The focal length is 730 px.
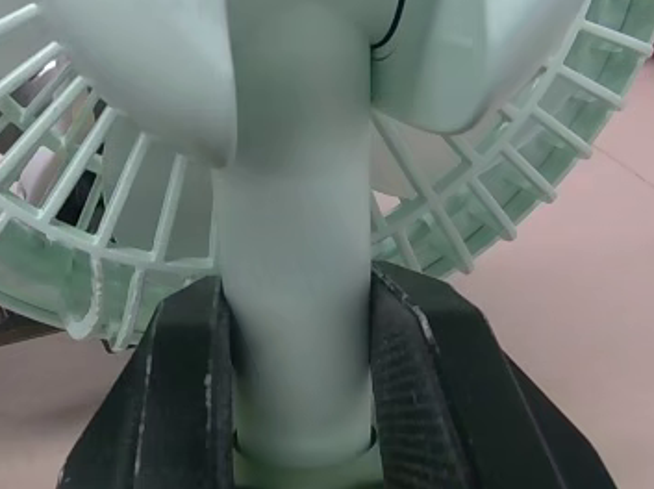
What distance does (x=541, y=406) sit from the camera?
7.0cm

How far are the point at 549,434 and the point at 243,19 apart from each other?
0.05m

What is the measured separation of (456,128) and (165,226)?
0.157ft

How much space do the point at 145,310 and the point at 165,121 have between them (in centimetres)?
5.3

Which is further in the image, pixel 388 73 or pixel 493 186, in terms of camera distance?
pixel 493 186

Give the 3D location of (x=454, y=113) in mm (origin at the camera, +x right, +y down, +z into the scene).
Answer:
(12, -12, 70)

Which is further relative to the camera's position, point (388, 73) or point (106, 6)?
point (388, 73)

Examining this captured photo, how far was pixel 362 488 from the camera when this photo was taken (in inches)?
3.93

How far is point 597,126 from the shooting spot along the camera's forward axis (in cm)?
12.1

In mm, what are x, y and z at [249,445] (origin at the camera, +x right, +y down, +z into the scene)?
(-10, 26, 96)

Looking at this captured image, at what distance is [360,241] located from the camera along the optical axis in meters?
0.09

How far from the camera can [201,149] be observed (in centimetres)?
6.3

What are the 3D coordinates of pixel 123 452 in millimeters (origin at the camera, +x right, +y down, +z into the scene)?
(-18, 19, 64)

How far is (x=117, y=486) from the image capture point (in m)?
0.06

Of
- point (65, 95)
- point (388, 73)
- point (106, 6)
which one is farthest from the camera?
point (65, 95)

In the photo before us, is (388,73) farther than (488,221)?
No

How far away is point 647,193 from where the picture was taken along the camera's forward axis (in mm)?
357

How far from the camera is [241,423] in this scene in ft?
0.31

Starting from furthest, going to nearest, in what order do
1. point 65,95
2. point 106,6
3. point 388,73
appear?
point 65,95
point 388,73
point 106,6

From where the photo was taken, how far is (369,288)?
0.296 ft

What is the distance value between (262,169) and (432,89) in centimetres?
1.9

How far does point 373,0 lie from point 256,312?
37 mm

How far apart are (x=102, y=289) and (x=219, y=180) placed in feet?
0.11
